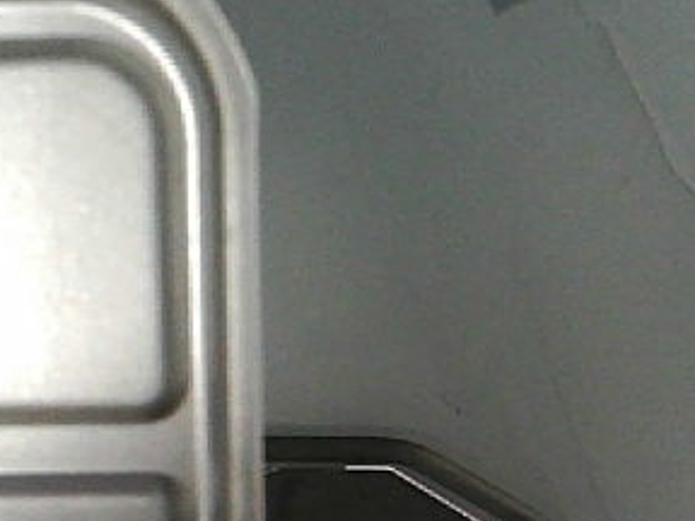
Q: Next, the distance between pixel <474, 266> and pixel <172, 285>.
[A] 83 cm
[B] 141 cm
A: [A] 83 cm
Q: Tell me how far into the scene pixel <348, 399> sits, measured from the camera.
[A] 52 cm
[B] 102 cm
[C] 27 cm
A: [B] 102 cm
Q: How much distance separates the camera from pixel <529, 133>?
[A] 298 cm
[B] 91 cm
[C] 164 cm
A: [B] 91 cm
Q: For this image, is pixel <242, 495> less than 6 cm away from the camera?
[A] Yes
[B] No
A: [B] No
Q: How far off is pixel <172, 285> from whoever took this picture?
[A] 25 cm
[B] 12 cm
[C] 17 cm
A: [B] 12 cm
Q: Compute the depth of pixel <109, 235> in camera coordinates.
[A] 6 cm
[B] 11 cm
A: [B] 11 cm
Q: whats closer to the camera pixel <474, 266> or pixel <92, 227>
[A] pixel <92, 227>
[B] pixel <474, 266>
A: [A] pixel <92, 227>
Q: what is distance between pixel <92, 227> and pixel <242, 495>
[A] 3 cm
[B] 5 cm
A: [A] 3 cm
